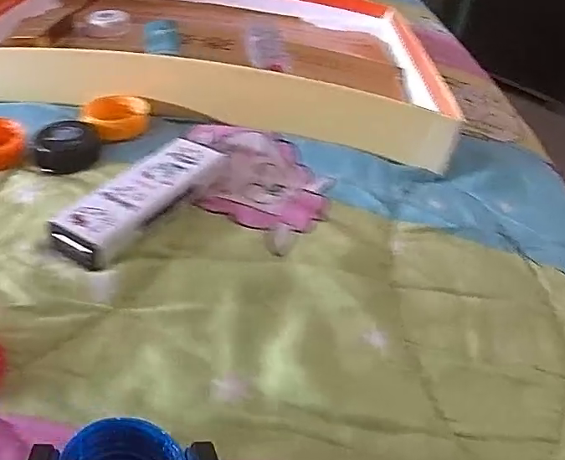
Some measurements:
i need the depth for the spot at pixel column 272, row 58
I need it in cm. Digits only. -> 28.8
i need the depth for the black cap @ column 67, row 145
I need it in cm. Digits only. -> 20.2
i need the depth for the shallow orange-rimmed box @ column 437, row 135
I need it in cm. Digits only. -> 25.0
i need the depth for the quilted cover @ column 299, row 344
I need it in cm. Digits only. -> 15.8
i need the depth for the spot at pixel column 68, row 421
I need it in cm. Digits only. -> 12.0
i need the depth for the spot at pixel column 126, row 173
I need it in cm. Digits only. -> 19.3
